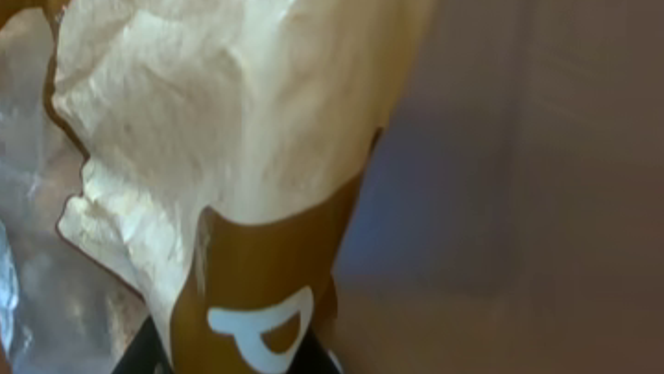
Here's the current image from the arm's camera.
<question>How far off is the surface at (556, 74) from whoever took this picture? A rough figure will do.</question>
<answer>roughly 27 cm</answer>
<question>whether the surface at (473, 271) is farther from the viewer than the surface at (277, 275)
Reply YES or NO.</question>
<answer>YES</answer>
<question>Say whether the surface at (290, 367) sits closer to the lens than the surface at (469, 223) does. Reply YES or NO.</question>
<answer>YES</answer>
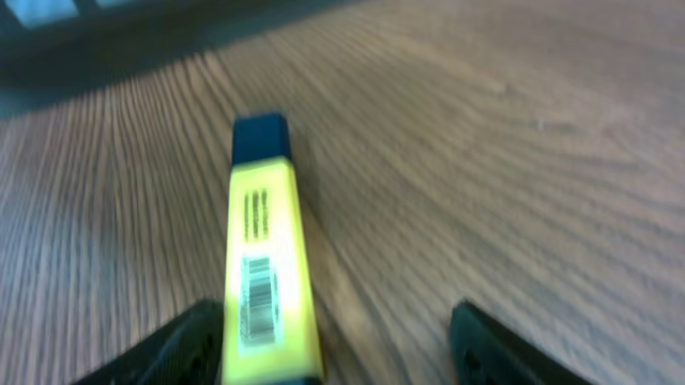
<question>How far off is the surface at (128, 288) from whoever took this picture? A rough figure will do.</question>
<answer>roughly 12 cm</answer>
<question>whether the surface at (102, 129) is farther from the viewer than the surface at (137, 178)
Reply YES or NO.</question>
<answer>YES</answer>
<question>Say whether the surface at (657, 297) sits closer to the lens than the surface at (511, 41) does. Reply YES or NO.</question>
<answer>YES</answer>
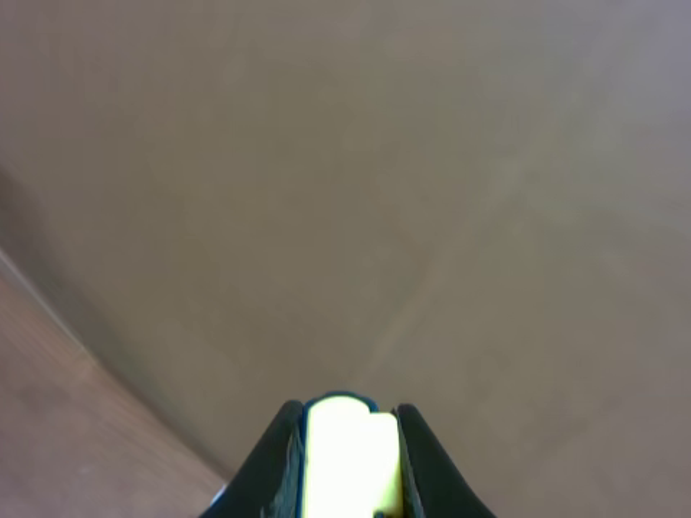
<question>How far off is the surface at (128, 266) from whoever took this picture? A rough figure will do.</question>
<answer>roughly 49 cm</answer>
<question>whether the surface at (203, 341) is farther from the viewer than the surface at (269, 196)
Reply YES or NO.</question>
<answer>YES</answer>
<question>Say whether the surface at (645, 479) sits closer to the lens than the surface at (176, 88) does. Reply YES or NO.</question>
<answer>YES</answer>
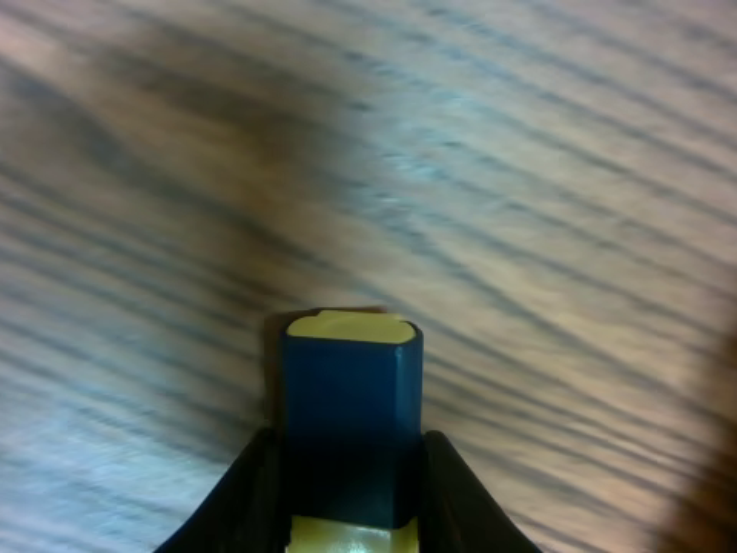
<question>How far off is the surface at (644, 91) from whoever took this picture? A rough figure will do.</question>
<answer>roughly 10 cm</answer>
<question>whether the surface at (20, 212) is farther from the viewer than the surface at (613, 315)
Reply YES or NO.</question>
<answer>NO</answer>
